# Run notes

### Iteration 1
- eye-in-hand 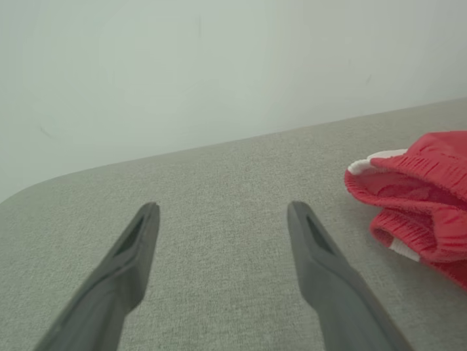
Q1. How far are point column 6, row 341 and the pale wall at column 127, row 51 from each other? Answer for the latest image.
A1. Around 18.3 inches

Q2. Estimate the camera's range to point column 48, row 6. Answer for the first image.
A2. Around 19.7 inches


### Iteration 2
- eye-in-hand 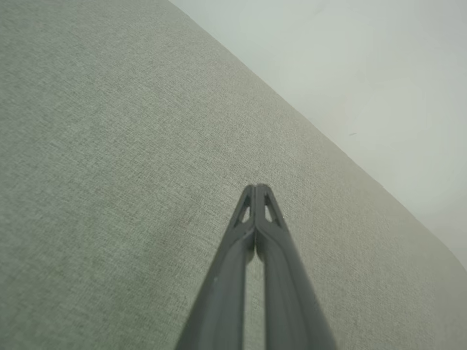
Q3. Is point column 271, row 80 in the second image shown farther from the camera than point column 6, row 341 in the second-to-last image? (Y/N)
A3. Y

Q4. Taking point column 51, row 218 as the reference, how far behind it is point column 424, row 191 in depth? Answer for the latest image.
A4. Around 20.3 inches

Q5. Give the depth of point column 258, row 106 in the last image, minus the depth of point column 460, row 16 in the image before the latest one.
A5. -8.1 inches

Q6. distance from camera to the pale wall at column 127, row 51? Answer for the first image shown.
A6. Around 21.2 inches

